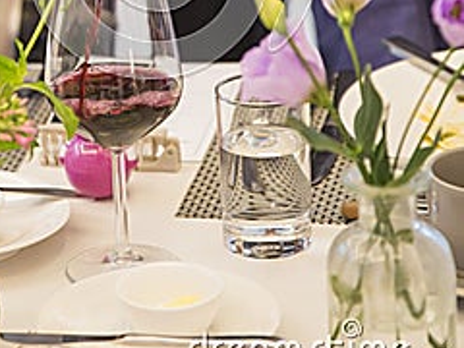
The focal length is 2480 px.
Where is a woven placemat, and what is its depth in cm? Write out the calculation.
Position in the image: (211, 192)
Edge pixels: (188, 190), (350, 196)
Size in the image = sqrt((350 - 188)**2 + (196 - 190)**2) = 162 px
Physical size ~ 12.6 cm
Depth = focal length * physical size / size in the image = 2480 * 12.6 / 162 = 192.9 cm
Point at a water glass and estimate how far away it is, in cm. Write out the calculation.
Position in the image: (261, 176)
Edge pixels: (238, 78), (277, 258)
Size in the image = sqrt((277 - 238)**2 + (258 - 78)**2) = 184 px
Physical size ~ 13.5 cm
Depth = focal length * physical size / size in the image = 2480 * 13.5 / 184 = 182.0 cm
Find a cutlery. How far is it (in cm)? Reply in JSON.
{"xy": [124, 337], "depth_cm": 164.3}
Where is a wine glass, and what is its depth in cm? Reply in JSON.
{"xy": [115, 74], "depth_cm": 173.3}
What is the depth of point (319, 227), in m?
1.851
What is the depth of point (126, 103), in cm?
173.9
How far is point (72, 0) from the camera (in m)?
1.739
